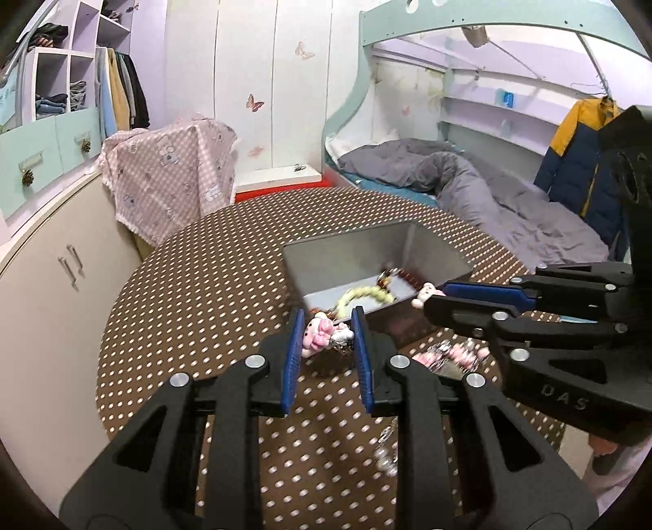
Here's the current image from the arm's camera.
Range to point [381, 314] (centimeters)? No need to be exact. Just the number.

15

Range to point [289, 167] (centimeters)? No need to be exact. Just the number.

170

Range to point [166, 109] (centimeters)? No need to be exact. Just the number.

118

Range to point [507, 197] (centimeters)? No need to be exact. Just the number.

101

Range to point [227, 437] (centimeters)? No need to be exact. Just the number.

4

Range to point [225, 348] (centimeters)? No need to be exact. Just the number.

19

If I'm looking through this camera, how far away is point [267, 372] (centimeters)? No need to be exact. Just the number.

8

